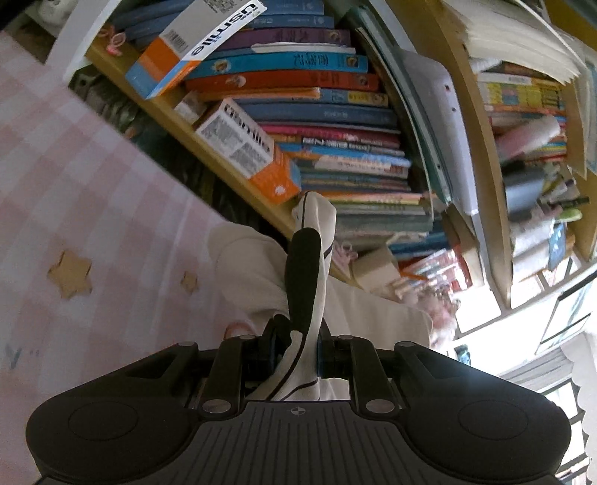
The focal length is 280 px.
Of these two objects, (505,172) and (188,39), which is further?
(505,172)

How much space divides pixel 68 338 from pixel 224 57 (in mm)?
309

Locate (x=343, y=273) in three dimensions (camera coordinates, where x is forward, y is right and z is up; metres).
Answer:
(0.443, 0.072, -0.029)

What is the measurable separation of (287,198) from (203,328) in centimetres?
19.4

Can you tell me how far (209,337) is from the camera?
0.224 metres

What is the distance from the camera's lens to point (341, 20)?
0.231m

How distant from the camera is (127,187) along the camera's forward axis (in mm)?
210

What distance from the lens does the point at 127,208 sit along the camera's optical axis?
0.668ft

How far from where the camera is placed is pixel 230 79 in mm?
272

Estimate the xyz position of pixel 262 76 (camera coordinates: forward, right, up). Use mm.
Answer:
(272, -42, 208)

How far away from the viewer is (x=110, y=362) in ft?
0.462

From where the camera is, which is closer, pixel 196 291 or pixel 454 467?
pixel 454 467

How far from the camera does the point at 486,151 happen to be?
0.889ft

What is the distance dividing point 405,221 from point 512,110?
0.272m

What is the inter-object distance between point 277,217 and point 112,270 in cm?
21.8

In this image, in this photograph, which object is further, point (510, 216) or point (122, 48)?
point (510, 216)

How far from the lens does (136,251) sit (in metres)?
0.196

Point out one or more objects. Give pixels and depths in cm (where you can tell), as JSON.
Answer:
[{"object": "wooden bookshelf", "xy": [187, 127], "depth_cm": 25.7}, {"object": "pink-and-white checked bedsheet", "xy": [75, 179], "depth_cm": 16.3}, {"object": "white garment", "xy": [313, 220]}]
